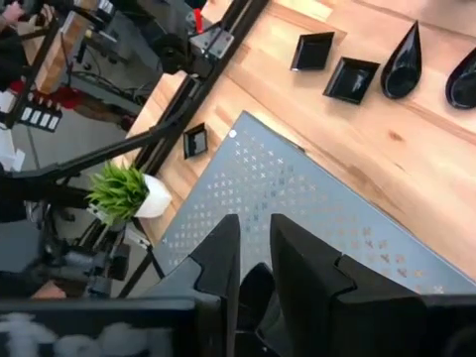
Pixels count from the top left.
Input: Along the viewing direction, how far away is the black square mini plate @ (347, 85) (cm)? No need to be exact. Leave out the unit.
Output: 46
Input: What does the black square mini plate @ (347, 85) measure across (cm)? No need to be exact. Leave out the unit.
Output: 5
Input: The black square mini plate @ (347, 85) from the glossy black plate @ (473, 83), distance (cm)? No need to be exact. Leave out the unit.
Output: 15
